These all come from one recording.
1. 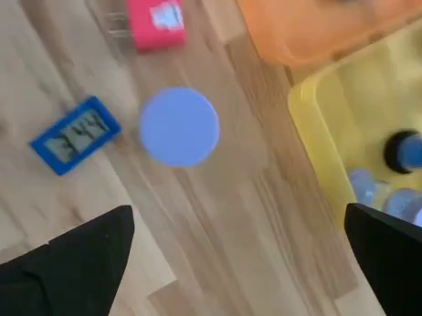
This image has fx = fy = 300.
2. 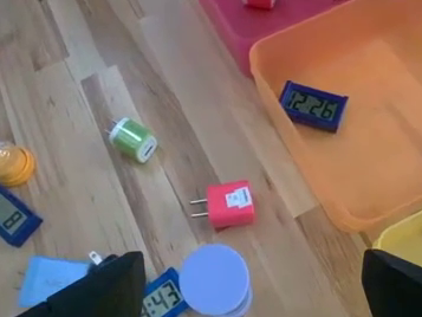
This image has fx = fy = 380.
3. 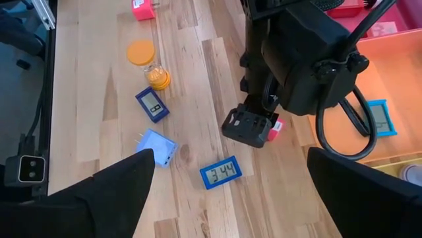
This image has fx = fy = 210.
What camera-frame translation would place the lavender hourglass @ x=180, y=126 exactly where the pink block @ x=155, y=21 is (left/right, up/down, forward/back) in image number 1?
24mm to the left, 83mm up and 52mm forward.
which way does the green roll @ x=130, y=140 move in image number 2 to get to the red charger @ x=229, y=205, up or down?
Down.
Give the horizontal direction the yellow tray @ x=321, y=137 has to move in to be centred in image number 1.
Left.
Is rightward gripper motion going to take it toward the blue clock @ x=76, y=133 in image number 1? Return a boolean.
False
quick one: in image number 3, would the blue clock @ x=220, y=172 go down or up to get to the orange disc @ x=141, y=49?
Up.
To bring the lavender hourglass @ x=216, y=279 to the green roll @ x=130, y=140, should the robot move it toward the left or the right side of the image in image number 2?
Left.
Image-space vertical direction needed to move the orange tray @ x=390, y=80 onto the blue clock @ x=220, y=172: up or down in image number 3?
Down.
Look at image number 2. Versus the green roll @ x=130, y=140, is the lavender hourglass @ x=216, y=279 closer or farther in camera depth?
Closer.
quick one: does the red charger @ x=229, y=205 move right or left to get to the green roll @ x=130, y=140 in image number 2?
Left.
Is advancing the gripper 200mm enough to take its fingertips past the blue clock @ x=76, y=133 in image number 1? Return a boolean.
True
